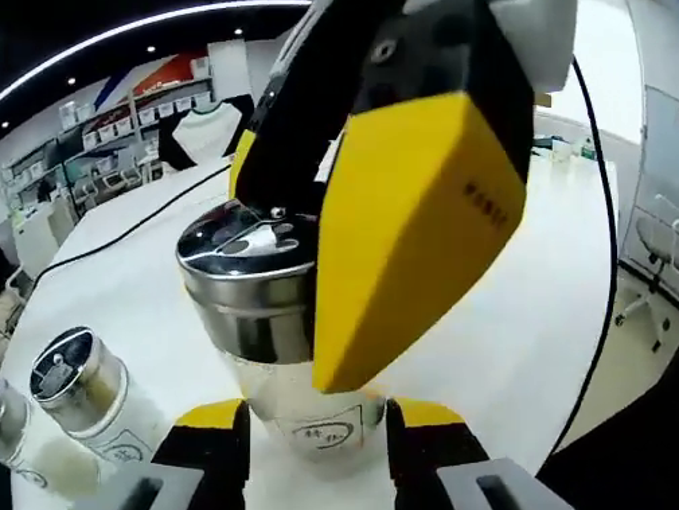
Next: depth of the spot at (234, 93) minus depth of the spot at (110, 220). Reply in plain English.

Behind the spot at (110, 220), at a greater camera distance, sits the spot at (234, 93), by 3.62 m.

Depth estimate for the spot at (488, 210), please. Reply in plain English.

The spot at (488, 210) sits 0.04 m from the camera.

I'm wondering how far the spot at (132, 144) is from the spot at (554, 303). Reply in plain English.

The straight-line distance between the spot at (554, 303) and the spot at (132, 144) is 4.78 m.

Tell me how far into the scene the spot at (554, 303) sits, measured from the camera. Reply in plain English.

Along the camera's viewing axis, the spot at (554, 303) is 0.20 m out.

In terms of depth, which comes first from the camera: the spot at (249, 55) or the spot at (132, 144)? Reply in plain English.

Checking the spot at (249, 55) against the spot at (132, 144), the one with less depth is the spot at (132, 144).

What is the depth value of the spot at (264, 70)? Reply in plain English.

The spot at (264, 70) appears at a camera distance of 4.33 m.

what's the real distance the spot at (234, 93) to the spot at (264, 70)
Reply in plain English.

A string stretched from the spot at (234, 93) to the spot at (264, 70) would measure 0.75 m.

